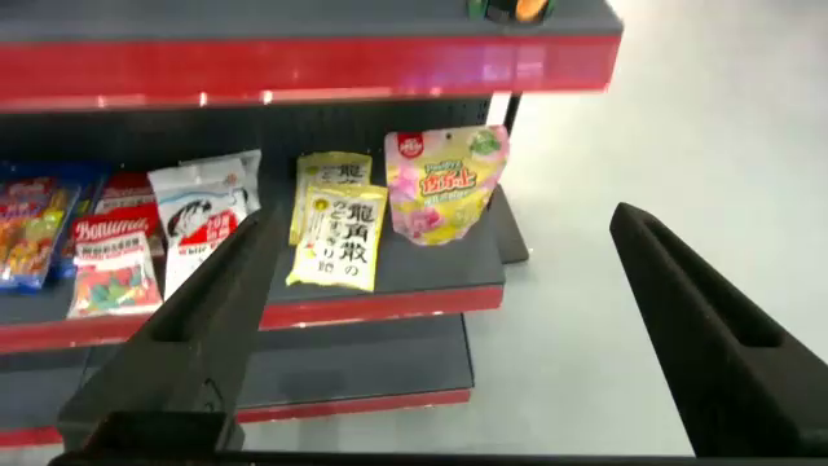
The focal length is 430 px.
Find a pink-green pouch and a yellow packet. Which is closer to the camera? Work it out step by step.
Pink-green pouch: at (445, 181), depth ≈ 59.1 cm
Yellow packet: at (339, 238), depth ≈ 65.6 cm
Comparison: 59.1 < 65.6
Answer: pink-green pouch
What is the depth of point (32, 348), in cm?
60.7
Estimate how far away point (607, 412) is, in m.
1.078
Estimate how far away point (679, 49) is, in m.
1.896
